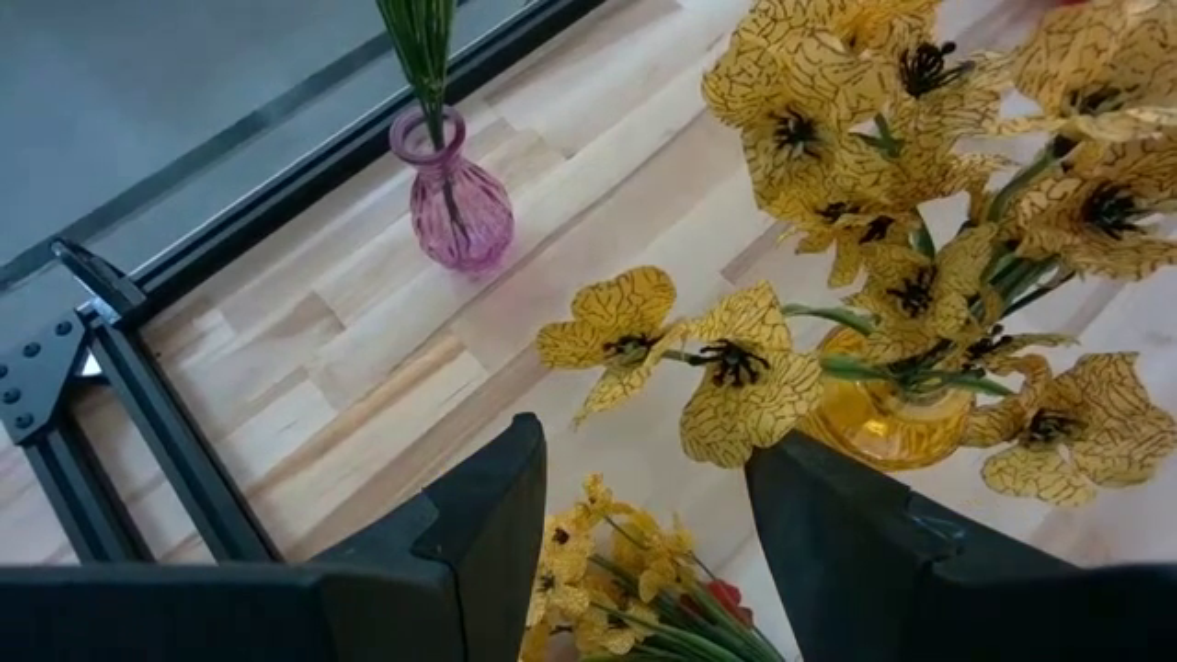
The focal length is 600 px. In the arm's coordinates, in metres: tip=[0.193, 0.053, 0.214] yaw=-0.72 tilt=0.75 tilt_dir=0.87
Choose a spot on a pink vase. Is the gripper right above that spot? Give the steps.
Pink vase: pixel (460, 203)
Going straight down, the gripper lands at: (624, 535)
Error right in the picture ≈ -0.087 m
Error up in the picture ≈ 0.169 m
Picture right, in the arm's axes = (cos(yaw), sin(yaw)) = (cos(-0.72), sin(-0.72)) = (0.752, -0.659)
Picture up, in the arm's axes = (-sin(yaw), cos(yaw)) = (0.659, 0.752)
Move = error right × picture right + error up × picture up = -0.087 × (0.752, -0.659) + 0.169 × (0.659, 0.752) = (0.046, 0.184) m
Target = tip + move = (0.193, 0.053) + (0.046, 0.184) = (0.239, 0.237) m
Distance to move = √(0.046² + 0.184²) = 0.190 m
Lined up (within 0.02 m)? 0.190 ≥ 0.02, so no
